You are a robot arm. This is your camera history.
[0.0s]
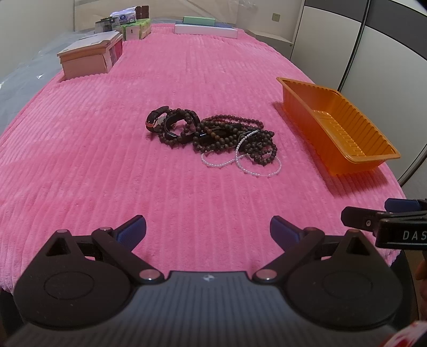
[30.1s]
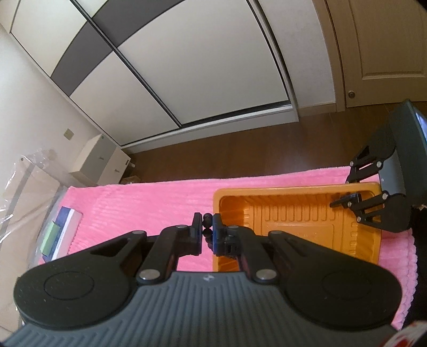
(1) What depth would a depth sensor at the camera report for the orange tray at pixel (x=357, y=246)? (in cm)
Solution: 23.4 cm
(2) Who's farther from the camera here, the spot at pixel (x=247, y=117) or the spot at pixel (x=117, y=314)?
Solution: the spot at pixel (x=247, y=117)
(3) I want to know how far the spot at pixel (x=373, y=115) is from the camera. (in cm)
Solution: 89.9 cm
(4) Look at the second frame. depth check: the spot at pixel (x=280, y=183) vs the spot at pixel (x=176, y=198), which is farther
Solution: the spot at pixel (x=176, y=198)
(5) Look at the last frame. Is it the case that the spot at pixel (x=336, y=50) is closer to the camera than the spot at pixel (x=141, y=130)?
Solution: yep
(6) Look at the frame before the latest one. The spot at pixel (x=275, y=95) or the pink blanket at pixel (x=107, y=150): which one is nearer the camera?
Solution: the pink blanket at pixel (x=107, y=150)
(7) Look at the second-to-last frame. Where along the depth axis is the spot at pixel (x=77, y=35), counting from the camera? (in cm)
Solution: 101.6 cm
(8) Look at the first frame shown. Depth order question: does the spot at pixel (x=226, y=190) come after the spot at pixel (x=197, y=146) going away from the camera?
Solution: nope
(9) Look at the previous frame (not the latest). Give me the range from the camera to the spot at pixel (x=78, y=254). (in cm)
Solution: 6.3 cm
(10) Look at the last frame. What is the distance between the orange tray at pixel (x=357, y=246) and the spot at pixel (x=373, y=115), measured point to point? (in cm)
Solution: 114.2 cm
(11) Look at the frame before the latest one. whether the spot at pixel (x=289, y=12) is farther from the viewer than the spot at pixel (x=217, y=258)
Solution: yep
